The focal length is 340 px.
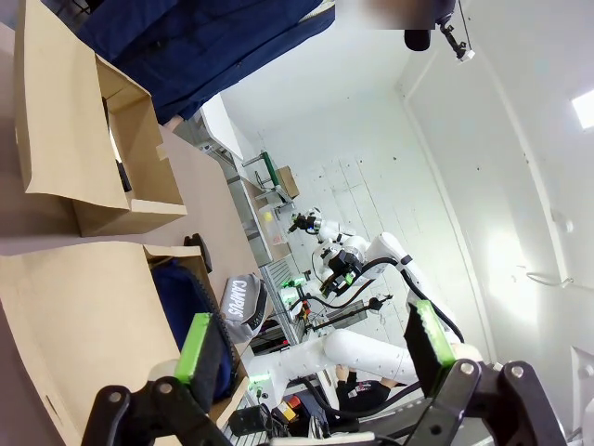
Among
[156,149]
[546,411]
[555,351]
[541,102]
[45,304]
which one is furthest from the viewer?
[555,351]

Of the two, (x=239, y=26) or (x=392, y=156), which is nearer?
(x=239, y=26)

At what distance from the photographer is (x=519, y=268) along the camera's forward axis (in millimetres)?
2516

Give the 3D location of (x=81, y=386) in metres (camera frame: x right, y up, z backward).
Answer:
(-0.160, -0.118, -0.193)

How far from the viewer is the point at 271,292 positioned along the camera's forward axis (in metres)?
2.04

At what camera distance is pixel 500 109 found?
210.7 centimetres

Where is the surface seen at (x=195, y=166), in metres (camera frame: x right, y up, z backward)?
(-0.293, 0.177, -0.934)

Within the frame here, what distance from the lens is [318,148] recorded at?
350.9cm

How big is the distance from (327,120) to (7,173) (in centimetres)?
349.4

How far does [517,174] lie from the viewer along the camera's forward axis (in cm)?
219.4

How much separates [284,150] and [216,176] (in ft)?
8.13

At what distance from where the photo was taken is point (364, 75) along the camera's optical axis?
3056mm

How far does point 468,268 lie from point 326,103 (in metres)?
2.38

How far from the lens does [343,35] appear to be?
7.704ft

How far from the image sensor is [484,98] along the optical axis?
2.24 meters

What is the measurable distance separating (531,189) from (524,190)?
0.282 ft

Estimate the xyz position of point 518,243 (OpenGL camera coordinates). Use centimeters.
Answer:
(189.6, -13.6, -244.9)

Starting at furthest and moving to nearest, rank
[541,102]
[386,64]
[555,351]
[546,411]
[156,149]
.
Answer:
[386,64], [555,351], [541,102], [156,149], [546,411]

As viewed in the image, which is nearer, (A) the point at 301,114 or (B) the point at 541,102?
(B) the point at 541,102

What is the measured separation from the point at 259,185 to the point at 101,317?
7.564ft

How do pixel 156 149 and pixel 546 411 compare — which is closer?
pixel 546 411

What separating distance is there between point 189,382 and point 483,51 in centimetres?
273.7

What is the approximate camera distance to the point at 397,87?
3.49m
